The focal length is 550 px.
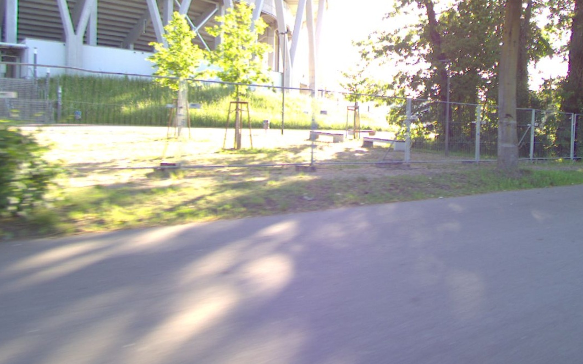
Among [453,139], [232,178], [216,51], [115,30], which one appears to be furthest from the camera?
[115,30]

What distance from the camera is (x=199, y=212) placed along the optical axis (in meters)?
7.45

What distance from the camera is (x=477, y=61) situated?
28285 millimetres

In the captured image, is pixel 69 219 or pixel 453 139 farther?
pixel 453 139

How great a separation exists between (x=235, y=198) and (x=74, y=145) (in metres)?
12.0

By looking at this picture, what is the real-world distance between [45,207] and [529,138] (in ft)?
67.4

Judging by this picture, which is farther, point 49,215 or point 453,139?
point 453,139

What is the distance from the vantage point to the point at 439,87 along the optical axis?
1100 inches

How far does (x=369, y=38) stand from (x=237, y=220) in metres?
24.4

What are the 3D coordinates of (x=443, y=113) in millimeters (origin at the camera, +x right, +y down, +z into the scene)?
(7569, -3256, 26542)

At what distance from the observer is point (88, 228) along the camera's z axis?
6307mm

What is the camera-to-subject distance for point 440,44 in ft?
91.5

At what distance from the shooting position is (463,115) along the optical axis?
2720 centimetres

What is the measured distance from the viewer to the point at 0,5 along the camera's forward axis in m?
57.7

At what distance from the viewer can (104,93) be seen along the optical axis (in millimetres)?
44969

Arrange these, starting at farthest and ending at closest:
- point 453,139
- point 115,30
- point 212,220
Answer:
point 115,30 > point 453,139 > point 212,220

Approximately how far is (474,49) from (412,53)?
3489mm

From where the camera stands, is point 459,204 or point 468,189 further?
point 468,189

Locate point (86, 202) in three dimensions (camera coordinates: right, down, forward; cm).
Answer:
(-257, 23, 708)

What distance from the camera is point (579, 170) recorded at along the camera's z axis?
1609 cm

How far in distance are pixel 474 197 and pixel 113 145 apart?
12997mm

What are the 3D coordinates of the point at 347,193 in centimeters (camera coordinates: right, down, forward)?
(96, 19, 932)

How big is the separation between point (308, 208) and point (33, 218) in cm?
366
